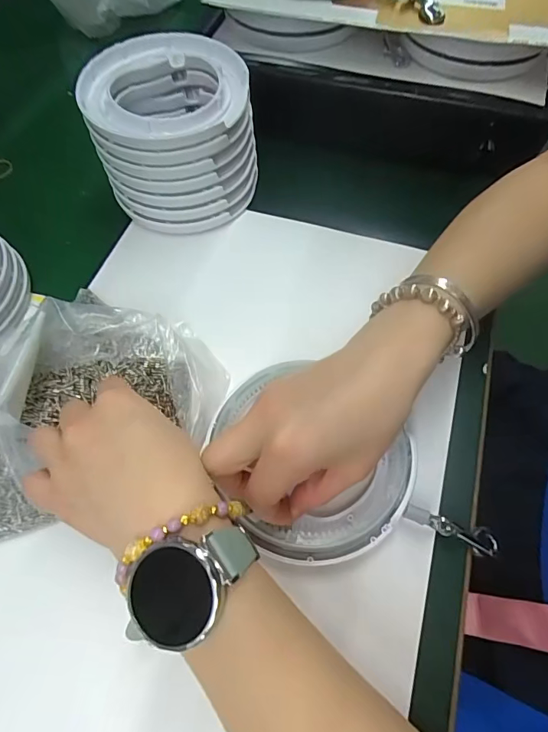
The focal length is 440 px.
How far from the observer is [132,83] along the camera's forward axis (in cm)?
35.8

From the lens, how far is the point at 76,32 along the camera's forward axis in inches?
22.99

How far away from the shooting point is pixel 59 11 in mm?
557

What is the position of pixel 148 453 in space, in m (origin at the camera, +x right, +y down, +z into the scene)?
(-0.063, 0.044, 0.223)

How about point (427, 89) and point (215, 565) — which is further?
point (427, 89)

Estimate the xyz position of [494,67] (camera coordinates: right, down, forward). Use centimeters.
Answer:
(18.2, -24.6, 36.2)

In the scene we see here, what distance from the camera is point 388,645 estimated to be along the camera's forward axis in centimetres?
25.0

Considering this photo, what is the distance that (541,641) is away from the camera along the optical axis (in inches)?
12.04

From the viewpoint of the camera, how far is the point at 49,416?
0.988 feet

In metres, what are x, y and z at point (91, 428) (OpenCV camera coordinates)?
(-0.093, 0.032, 0.225)

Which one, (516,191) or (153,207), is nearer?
(516,191)

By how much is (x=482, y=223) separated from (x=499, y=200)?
30 millimetres

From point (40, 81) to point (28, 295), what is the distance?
47.7 centimetres

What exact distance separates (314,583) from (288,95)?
404 mm

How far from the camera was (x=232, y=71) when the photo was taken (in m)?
0.366

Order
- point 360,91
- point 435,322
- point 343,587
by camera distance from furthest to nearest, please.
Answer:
point 360,91, point 343,587, point 435,322

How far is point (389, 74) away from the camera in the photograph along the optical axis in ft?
1.278

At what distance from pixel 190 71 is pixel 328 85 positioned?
12.1 centimetres

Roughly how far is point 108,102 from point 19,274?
158 mm

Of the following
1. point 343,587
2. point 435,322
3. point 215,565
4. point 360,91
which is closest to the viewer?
point 215,565

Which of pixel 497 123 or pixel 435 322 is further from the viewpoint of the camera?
pixel 497 123

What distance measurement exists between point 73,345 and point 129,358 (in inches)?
1.67

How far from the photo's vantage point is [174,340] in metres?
0.320
